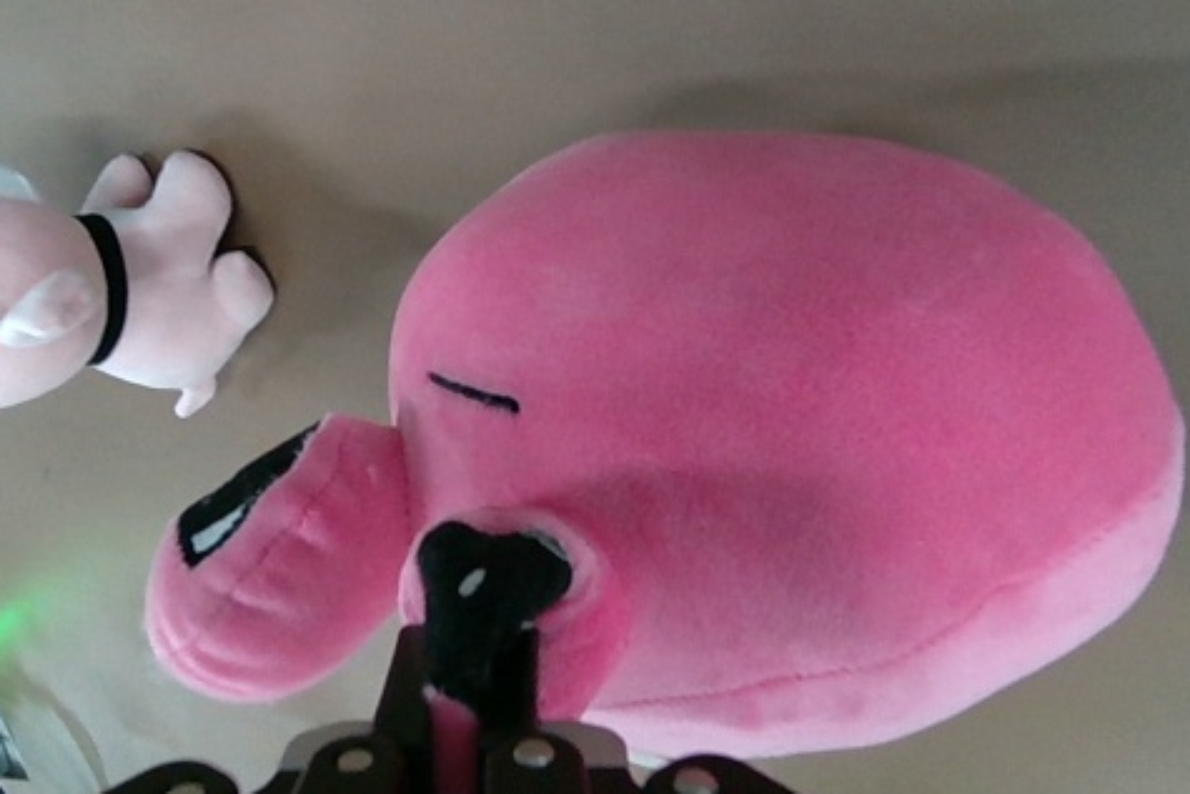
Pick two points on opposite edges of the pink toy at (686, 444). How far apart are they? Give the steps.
Real span ≈ 18.4 cm
Edges: (289, 444), (1181, 444)
Apparent span = 1181 − 289 = 892 px
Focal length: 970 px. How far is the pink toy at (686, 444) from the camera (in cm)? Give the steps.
Distance from the camera = focal length × real span ÷ apparent span = 970 × 18.4 ÷ 892 = 20.0 cm
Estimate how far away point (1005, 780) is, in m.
0.429
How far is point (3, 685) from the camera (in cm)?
98.5
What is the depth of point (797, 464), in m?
0.184
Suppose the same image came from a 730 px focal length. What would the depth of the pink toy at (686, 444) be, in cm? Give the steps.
Distance from the camera = focal length × real span ÷ apparent span = 730 × 18.4 ÷ 892 = 15.1 cm
